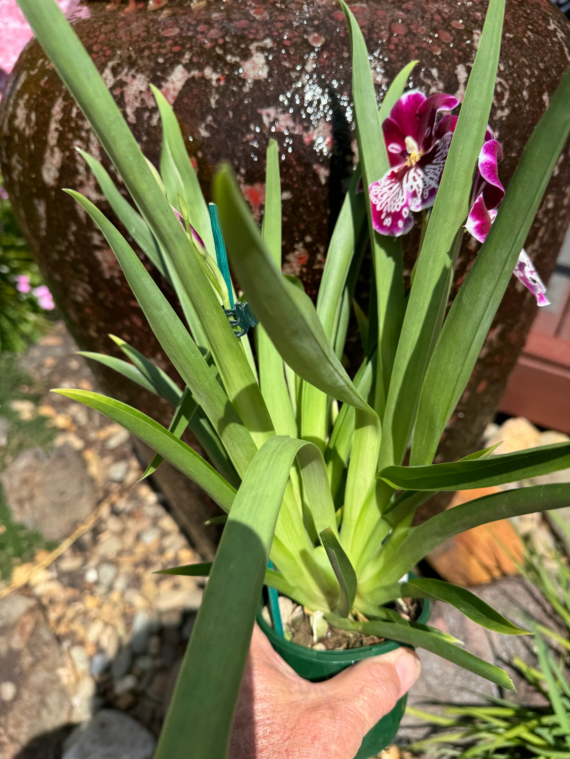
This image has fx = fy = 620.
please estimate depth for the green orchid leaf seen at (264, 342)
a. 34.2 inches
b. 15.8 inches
b.
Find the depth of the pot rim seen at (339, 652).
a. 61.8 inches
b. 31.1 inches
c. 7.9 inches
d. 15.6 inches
d.
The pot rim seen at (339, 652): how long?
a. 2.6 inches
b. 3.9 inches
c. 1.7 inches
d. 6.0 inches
b.
